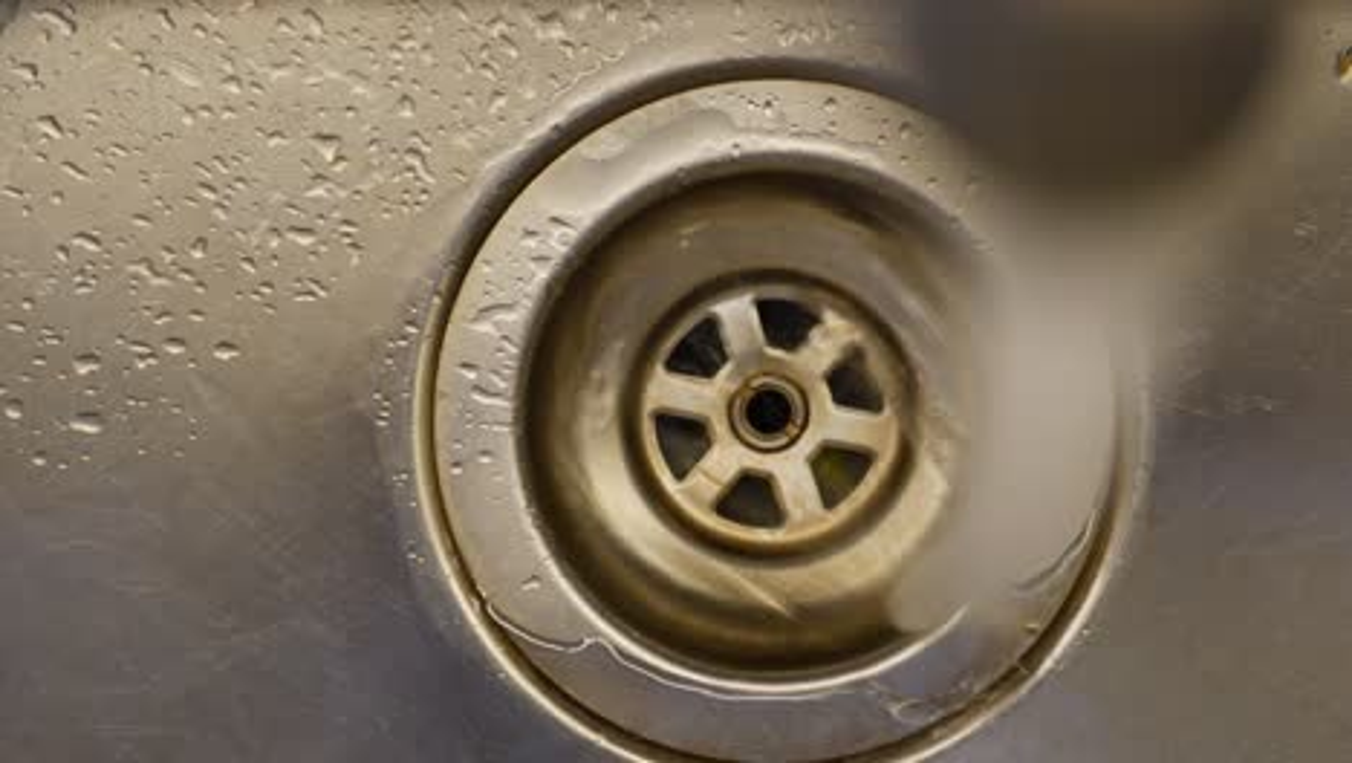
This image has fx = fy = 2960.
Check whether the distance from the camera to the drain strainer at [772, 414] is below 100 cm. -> yes
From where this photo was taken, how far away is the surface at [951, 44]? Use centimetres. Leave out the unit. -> 49.1
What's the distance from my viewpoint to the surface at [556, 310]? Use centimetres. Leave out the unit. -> 49.7
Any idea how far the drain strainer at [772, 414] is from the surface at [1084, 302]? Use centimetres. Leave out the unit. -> 5.6
